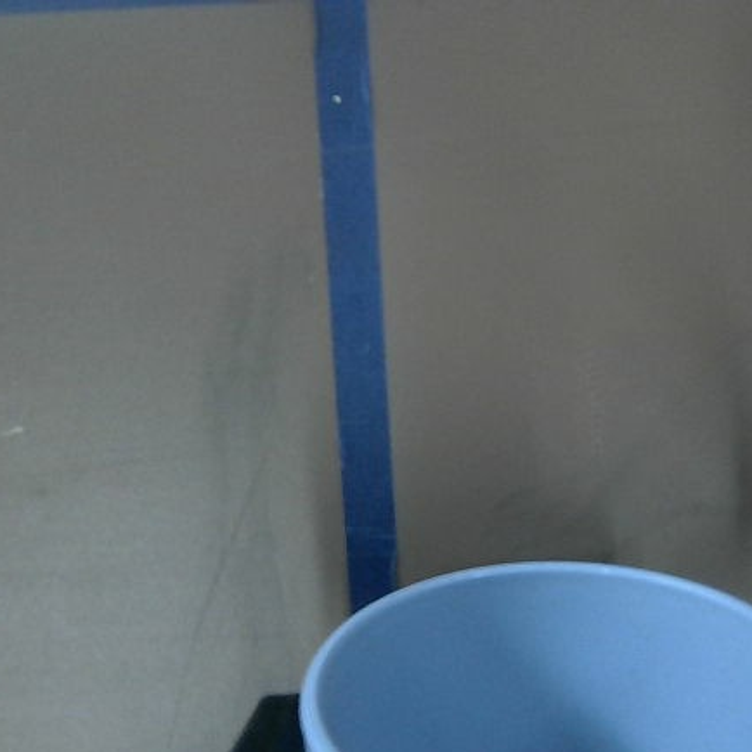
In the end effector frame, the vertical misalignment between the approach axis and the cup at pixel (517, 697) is 0.01 m up.
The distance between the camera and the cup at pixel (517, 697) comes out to 0.15 m.
